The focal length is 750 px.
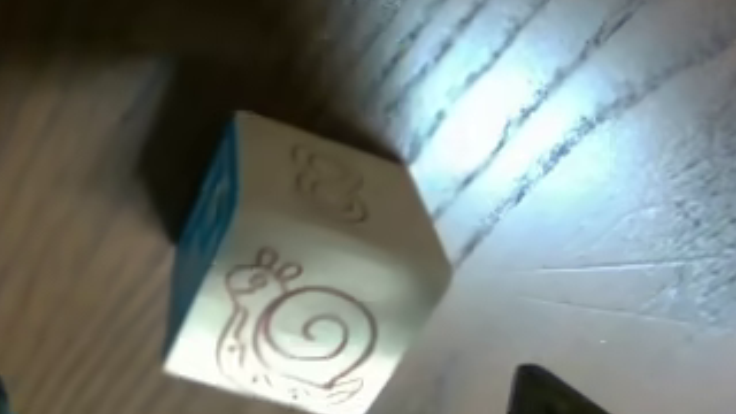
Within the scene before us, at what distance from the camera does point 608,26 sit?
11.5 centimetres

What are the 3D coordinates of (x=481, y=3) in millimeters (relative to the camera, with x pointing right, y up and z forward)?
(16, 30, 110)

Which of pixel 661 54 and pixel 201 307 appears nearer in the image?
pixel 201 307

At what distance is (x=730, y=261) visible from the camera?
0.14 meters

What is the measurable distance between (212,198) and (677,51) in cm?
7.3

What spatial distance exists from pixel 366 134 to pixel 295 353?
3.7cm

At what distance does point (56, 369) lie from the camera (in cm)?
13.6

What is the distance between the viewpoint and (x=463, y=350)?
14.7cm

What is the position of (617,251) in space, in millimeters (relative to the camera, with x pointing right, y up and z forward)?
(42, -7, 138)

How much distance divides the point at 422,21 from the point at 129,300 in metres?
0.07

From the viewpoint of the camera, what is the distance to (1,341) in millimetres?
131

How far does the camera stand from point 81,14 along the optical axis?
101 mm

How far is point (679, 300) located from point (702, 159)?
2.9 cm

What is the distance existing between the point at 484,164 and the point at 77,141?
6.5cm

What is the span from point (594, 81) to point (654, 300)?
0.05 m

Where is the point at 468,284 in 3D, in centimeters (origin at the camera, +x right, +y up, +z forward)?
(1.7, -1.3, 13.8)

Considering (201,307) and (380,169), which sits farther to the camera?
(380,169)

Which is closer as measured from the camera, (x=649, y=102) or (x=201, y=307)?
(x=201, y=307)

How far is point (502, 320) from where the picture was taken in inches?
5.66

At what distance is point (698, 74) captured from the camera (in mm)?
122

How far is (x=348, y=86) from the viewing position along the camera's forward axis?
114mm
